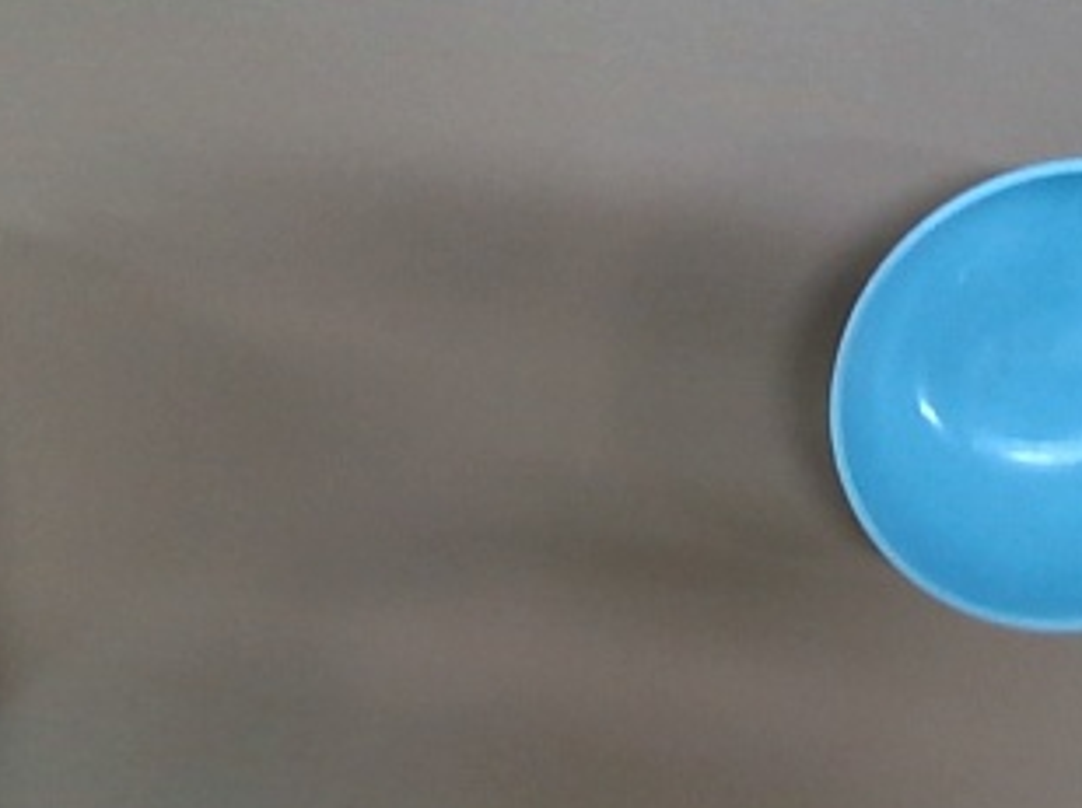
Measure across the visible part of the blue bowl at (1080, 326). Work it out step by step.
Physical size ≈ 13.4 cm
Endpoints: (1080, 162), (1080, 627)
Size in the image = 627 - 162 = 465 px
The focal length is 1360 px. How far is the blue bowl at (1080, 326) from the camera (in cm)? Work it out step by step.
Distance from the camera = focal length × physical size / size in the image = 1360 × 13.4 / 465 = 39.2 cm
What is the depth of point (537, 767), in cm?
48.6
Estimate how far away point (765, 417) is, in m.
0.436
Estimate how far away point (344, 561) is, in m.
0.463
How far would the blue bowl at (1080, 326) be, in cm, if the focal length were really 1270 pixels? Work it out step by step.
Distance from the camera = focal length × physical size / size in the image = 1270 × 13.4 / 465 = 36.6 cm
